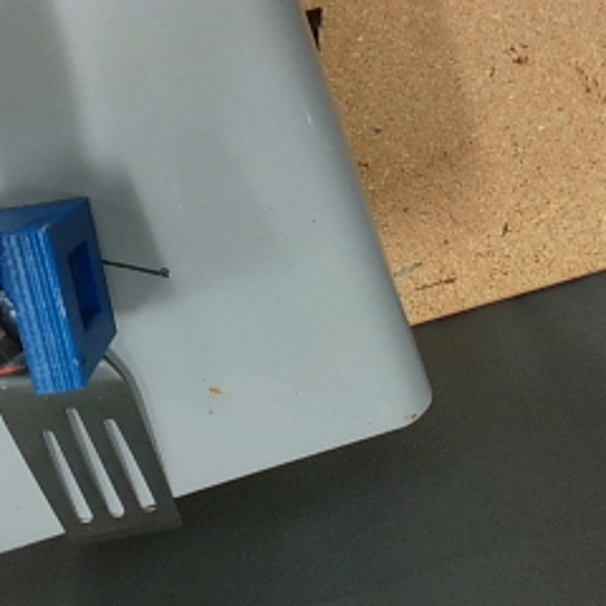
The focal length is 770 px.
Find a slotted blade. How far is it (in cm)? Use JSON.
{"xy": [84, 443], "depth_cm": 25.7}
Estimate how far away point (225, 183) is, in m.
0.211
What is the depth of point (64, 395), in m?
0.242
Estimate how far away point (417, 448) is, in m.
0.462
